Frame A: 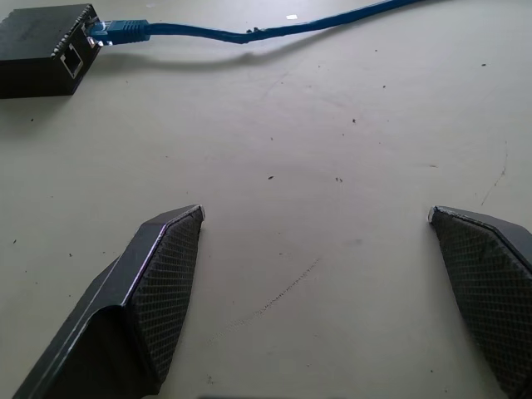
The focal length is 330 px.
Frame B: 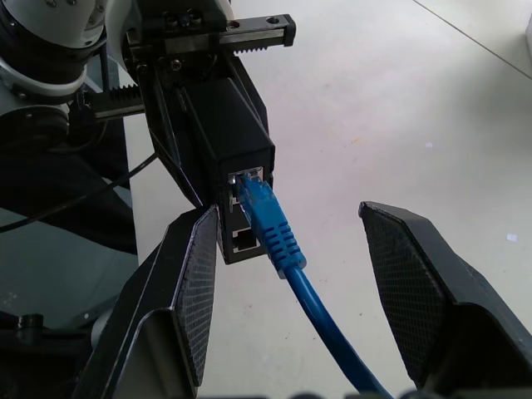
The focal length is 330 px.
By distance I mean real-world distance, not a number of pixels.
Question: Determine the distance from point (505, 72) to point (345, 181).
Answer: 18.5 centimeters

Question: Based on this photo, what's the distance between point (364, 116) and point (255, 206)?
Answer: 25.2 centimeters

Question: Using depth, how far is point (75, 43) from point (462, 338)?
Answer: 23.6 centimeters

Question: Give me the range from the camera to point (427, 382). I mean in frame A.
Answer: 8.0 centimeters

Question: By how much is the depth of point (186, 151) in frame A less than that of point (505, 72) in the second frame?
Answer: 17.2 centimeters

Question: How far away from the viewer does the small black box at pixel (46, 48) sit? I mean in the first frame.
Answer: 15.2 centimeters

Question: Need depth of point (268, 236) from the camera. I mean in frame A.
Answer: 10.5 centimeters

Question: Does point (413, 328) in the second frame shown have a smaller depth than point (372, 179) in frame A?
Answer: yes

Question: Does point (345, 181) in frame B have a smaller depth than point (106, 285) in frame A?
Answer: no

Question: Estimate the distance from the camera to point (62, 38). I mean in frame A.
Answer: 15.6 centimeters

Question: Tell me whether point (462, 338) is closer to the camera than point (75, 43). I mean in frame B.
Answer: yes

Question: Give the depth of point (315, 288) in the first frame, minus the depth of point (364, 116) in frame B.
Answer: -22.2 centimeters

